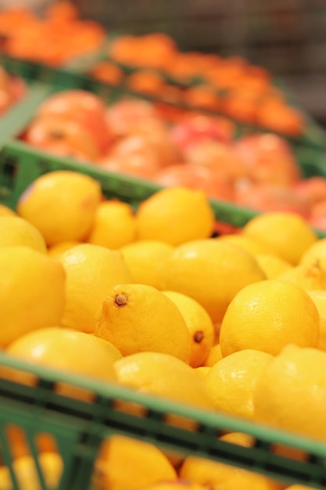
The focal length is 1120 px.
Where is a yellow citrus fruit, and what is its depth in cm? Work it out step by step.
Pixel: (66, 352)
Endpoints: (12, 342), (113, 362)
Apparent size = sqrt((113 - 12)^2 + (362 - 342)^2) = 103 px
Physical size: about 7.1 cm
Distance = focal length * physical size / apparent size = 1120 * 7.1 / 103 = 77.2 cm
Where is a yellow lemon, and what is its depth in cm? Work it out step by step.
Pixel: (210, 273)
Endpoints: (164, 271), (264, 276)
Apparent size = sqrt((264 - 164)^2 + (276 - 271)^2) = 100 px
Physical size: about 9.0 cm
Distance = focal length * physical size / apparent size = 1120 * 9.0 / 100 = 100.8 cm
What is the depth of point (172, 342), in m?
0.873
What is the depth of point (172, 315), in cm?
87.7
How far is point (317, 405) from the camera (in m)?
0.768
